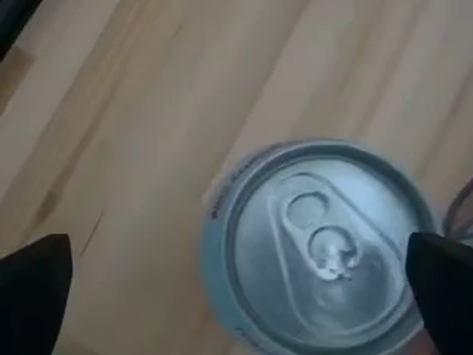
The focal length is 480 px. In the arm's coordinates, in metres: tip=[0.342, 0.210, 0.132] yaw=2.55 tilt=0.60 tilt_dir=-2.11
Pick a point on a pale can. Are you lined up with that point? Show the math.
Pale can: pixel (320, 255)
Spot straight below the gripper: (233, 259)
Offset right in the image ~ 0.021 m
Offset up in the image ~ 0.001 m
Image right, in the arm's axes = (cos(yaw), sin(yaw)) = (cos(2.55), sin(2.55)) = (-0.830, 0.558)
Image up, in the arm's axes = (-sin(yaw), cos(yaw)) = (-0.558, -0.830)
Move = offset right * image right + offset up * image up = 0.021 * (-0.830, 0.558) + 0.001 * (-0.558, -0.830) = (-0.018, 0.011) m
Target = tip + move = (0.342, 0.210) + (-0.018, 0.011) = (0.324, 0.221) m
Distance to move = sqrt((-0.018)**2 + 0.011**2) = 0.021 m
Lined up (within 0.02 m)? 0.021 >= 0.02, so no
